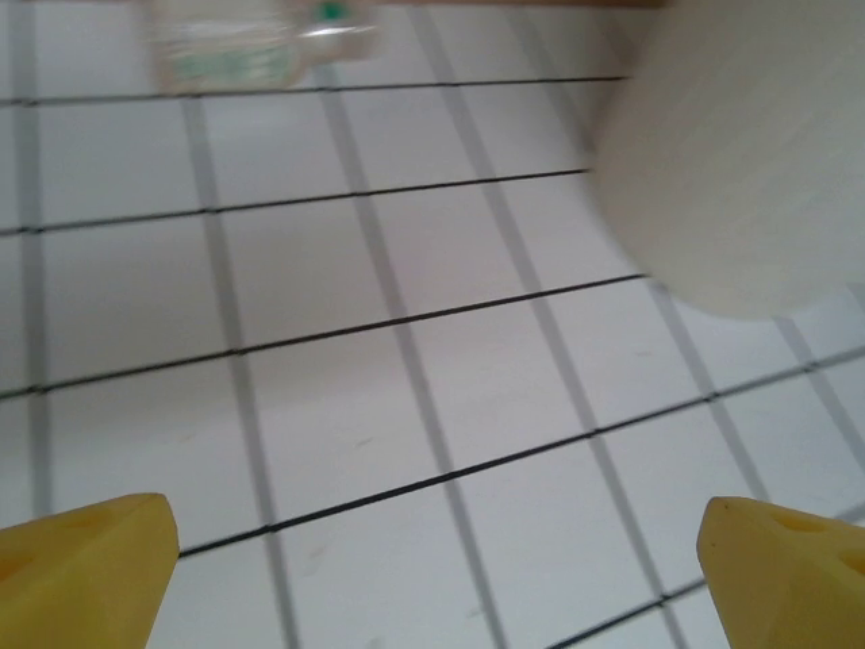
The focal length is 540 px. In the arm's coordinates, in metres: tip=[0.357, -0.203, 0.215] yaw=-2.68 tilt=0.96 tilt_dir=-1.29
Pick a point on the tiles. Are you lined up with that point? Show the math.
Tiles: at (439, 568)
Where the gripper would land, going straight down: (335, 572)
Offset right in the image ~ 0.055 m
Offset up in the image ~ 0.003 m
Image right, in the arm's axes = (cos(yaw), sin(yaw)) = (cos(-2.68), sin(-2.68)) = (-0.895, -0.445)
Image up, in the arm's axes = (-sin(yaw), cos(yaw)) = (0.445, -0.895)
Move = offset right * image right + offset up * image up = 0.055 * (-0.895, -0.445) + 0.003 * (0.445, -0.895) = (-0.048, -0.027) m
New position = tip + move = (0.357, -0.203) + (-0.048, -0.027) = (0.309, -0.230) m
Distance to move = sqrt((-0.048)**2 + (-0.027)**2) = 0.055 m
Lined up (within 0.02 m)? 0.055 >= 0.02, so no
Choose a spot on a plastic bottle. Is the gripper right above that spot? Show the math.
Plastic bottle: at (250, 41)
Where the gripper would land, going straight down: (335, 572)
Offset right in the image ~ -0.088 m
Offset up in the image ~ 0.319 m
Image right, in the arm's axes = (cos(yaw), sin(yaw)) = (cos(-2.68), sin(-2.68)) = (-0.895, -0.445)
Image up, in the arm's axes = (-sin(yaw), cos(yaw)) = (0.445, -0.895)
Move = offset right * image right + offset up * image up = -0.088 * (-0.895, -0.445) + 0.319 * (0.445, -0.895) = (0.221, -0.246) m
New position = tip + move = (0.357, -0.203) + (0.221, -0.246) = (0.578, -0.449) m
Distance to move = sqrt(0.221**2 + (-0.246)**2) = 0.331 m
Lined up (within 0.02 m)? 0.331 >= 0.02, so no
